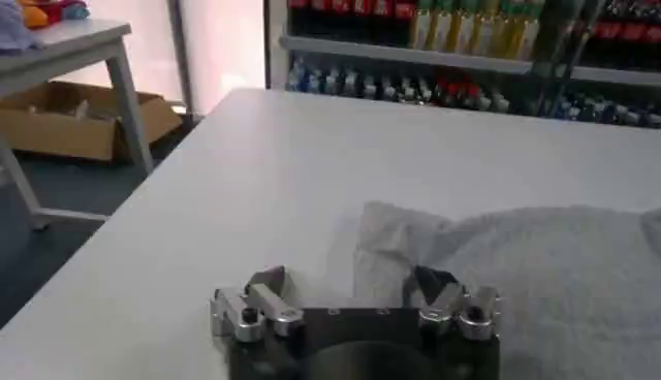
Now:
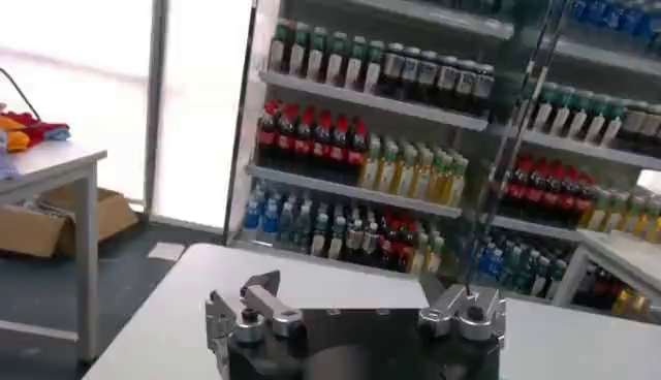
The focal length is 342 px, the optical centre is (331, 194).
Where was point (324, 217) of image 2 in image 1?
[372, 88]
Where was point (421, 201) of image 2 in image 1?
[484, 58]
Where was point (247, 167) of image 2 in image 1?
[282, 39]
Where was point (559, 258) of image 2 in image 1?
[652, 113]
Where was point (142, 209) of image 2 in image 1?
[183, 110]
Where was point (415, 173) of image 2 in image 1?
[477, 23]
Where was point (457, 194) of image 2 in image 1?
[528, 44]
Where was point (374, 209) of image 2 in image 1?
[426, 76]
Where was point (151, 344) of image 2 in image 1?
[203, 169]
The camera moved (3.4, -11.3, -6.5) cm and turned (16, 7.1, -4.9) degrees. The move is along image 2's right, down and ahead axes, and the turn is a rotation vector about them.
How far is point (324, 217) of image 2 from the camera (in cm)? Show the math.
Match in image 1: (372, 88)
Lens distortion: small
Without the rotation = (372, 88) rotated by (-16, -7.1, 4.9) degrees = (333, 189)
Disparity in y = 189 - 217 = -28 px
Pixels from centre = 189 - 194 = -5 px
Depth = (focal length * move down - pixels from centre * move ahead) / disparity = (342 * (-11.3) - (-5) * (-6.5)) / (-28) = (-3864.6 - 32.5) / (-28) = -3897.1 / (-28) = 139.2 cm
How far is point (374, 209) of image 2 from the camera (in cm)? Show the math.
Match in image 1: (426, 76)
Lens distortion: small
Without the rotation = (426, 76) rotated by (-16, -7.1, 4.9) degrees = (383, 184)
Disparity in y = 184 - 209 = -25 px
Pixels from centre = 184 - 194 = -10 px
Depth = (focal length * move down - pixels from centre * move ahead) / disparity = (342 * (-11.3) - (-10) * (-6.5)) / (-25) = (-3864.6 - 65) / (-25) = -3929.6 / (-25) = 157.2 cm
